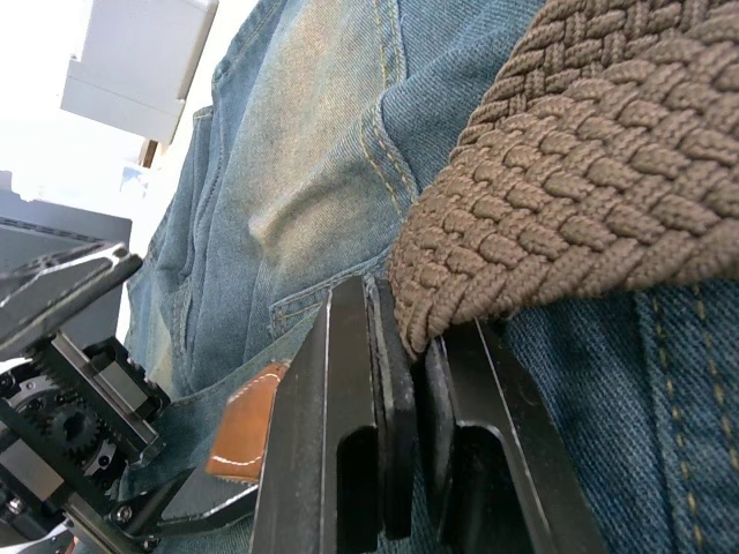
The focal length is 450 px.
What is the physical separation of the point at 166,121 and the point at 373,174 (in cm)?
47.6

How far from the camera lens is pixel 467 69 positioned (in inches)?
3.90

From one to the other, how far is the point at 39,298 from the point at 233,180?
4.25 inches

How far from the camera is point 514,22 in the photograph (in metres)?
0.09

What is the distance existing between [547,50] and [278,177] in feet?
0.46

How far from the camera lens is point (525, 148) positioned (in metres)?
0.07

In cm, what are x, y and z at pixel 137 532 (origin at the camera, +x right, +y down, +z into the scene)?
(-7.6, 8.5, 14.7)

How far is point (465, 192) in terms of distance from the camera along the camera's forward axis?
0.07 metres

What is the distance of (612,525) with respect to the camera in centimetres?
6.9

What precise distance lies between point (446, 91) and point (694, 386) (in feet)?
0.25

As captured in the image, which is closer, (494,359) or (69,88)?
(494,359)

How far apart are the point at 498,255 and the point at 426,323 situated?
0.046 feet

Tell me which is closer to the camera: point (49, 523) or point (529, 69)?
point (529, 69)

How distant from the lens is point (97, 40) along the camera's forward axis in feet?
1.49

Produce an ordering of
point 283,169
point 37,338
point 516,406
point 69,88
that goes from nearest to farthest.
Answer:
point 516,406, point 37,338, point 283,169, point 69,88

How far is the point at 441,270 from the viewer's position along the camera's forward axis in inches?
2.68

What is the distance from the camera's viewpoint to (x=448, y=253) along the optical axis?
0.07 meters

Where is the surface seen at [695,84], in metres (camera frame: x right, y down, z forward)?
(0.041, -0.024, 0.058)

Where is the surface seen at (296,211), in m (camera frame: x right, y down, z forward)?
(-0.027, -0.022, 0.167)

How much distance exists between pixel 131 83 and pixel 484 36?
503 mm

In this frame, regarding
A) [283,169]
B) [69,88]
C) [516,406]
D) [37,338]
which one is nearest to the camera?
[516,406]

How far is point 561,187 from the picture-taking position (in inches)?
2.45

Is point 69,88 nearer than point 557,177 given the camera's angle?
No
